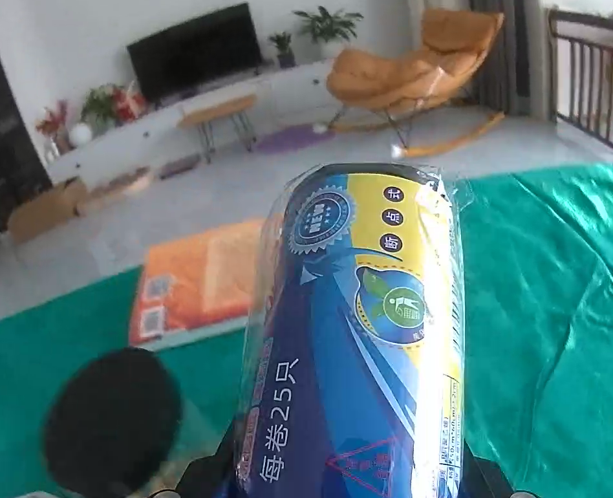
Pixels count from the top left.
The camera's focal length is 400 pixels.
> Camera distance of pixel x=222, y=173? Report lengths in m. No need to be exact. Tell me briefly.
Pixel x=222, y=173 sits about 2.2 m away.
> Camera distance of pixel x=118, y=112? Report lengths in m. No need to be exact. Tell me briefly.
Pixel x=118, y=112 sits about 2.5 m away.
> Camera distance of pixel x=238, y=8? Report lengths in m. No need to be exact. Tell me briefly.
Pixel x=238, y=8 sits about 2.3 m away.
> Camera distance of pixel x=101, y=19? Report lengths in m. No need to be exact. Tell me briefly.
Pixel x=101, y=19 sits about 2.2 m away.
